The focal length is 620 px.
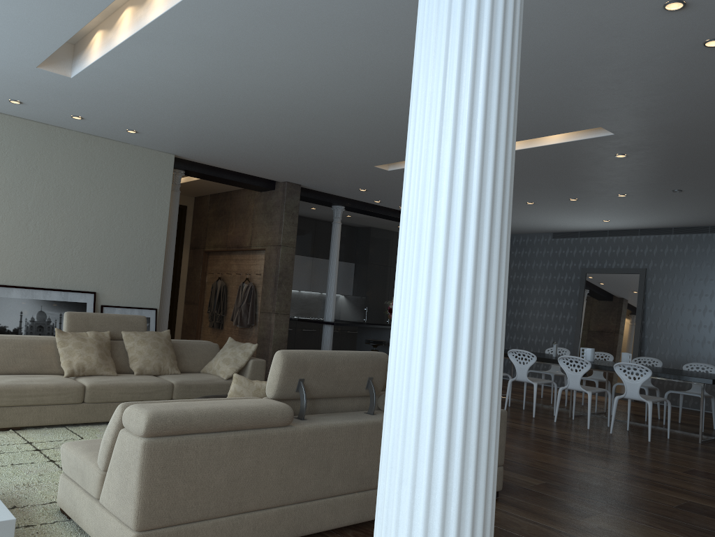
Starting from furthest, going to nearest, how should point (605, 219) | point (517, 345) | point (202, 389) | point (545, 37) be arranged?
point (517, 345) → point (605, 219) → point (202, 389) → point (545, 37)

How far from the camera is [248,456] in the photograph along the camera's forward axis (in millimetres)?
2849

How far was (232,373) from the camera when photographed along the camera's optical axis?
20.3 feet

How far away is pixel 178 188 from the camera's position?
8588mm

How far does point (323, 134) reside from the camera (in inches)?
259

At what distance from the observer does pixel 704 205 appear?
28.1 feet

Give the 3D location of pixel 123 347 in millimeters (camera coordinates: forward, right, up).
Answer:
(6040, -2285, -773)

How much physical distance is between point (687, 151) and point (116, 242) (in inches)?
253

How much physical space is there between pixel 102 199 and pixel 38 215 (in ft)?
2.45

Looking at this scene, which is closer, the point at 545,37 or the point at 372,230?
the point at 545,37

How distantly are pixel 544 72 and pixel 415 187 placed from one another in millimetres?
3990

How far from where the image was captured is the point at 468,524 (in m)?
0.86

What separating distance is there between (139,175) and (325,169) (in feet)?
7.76

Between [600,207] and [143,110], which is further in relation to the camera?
[600,207]

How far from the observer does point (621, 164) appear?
6810 mm

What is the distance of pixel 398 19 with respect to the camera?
12.7 ft

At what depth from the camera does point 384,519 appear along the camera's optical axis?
897 millimetres

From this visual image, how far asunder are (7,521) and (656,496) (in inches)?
164

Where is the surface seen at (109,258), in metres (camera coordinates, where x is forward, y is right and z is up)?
(7.52, -3.01, 0.12)

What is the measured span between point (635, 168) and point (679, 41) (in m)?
3.30

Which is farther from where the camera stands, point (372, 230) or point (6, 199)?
point (372, 230)

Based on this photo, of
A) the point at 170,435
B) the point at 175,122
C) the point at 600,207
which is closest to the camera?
the point at 170,435

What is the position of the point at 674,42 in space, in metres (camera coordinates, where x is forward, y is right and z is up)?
(3.86, 1.97, 1.41)
